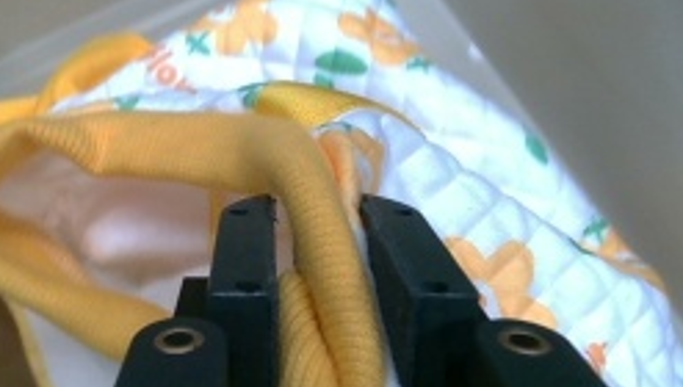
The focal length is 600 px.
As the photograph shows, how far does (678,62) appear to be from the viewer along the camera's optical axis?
153 millimetres

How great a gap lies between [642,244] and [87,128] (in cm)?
15.9

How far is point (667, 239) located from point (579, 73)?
0.172 ft

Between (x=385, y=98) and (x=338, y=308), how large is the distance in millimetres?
86

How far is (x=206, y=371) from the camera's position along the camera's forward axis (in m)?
0.064

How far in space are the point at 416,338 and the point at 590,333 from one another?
0.212 feet

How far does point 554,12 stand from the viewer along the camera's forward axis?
180 mm

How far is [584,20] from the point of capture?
17.2cm

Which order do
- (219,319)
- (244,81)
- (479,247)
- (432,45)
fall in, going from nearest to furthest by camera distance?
(219,319) → (479,247) → (244,81) → (432,45)

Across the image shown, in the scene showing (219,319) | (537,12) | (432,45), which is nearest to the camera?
(219,319)

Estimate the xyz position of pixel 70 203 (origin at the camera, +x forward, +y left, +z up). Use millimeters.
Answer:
(135, 64, -2)

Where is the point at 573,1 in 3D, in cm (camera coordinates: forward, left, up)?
(17.2, -6.1, 5.1)

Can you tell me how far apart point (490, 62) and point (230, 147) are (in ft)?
0.411

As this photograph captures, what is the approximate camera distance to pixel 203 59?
6.34 inches

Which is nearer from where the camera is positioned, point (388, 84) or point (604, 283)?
point (604, 283)

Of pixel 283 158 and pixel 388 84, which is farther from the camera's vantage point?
pixel 388 84

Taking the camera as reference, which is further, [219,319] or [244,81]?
[244,81]

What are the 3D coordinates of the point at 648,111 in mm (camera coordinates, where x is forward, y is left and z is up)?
(167, -78, 21)

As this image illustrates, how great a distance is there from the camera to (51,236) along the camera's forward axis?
134 mm

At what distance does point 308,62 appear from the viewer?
6.30 inches

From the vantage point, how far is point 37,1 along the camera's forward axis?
0.188 m

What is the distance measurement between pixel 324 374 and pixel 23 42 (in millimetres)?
176

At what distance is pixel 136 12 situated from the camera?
0.207m
